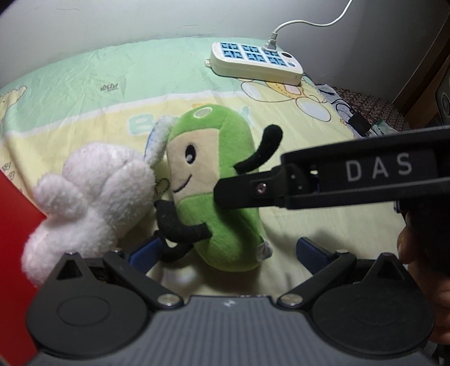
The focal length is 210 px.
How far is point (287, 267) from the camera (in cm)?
17.7
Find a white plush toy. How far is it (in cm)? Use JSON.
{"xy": [102, 194], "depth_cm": 10.8}
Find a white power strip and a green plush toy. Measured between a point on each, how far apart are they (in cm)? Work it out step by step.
White power strip: at (235, 60), depth ≈ 29.4 cm
Green plush toy: at (210, 145), depth ≈ 13.5 cm
Difference across the image ≈ 17.9 cm
Depth difference = 29.4 - 13.5 = 15.9 cm
Distance = √(difference across the image² + depth difference²) = √(17.9² + 15.9²) = 23.9 cm
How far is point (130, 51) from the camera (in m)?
0.33
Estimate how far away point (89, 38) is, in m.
0.29
